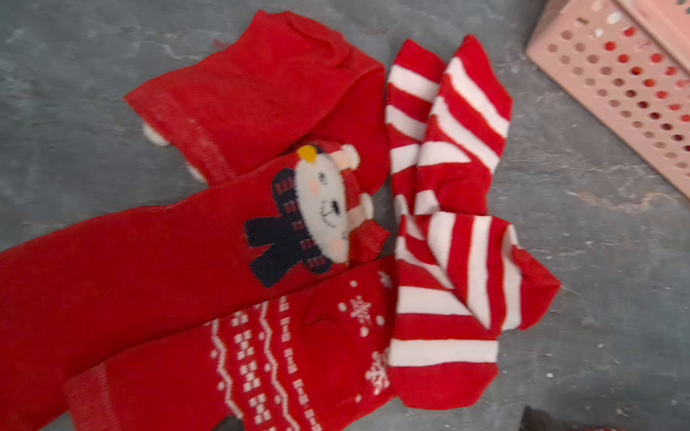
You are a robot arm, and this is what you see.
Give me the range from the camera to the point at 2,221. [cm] 19.2 centimetres
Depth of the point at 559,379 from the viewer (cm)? 23.8 centimetres
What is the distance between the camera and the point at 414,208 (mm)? 231 millimetres
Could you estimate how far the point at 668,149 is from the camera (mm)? 291 millimetres
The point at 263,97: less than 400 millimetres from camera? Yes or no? yes
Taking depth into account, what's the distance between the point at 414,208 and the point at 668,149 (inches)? 10.2 inches
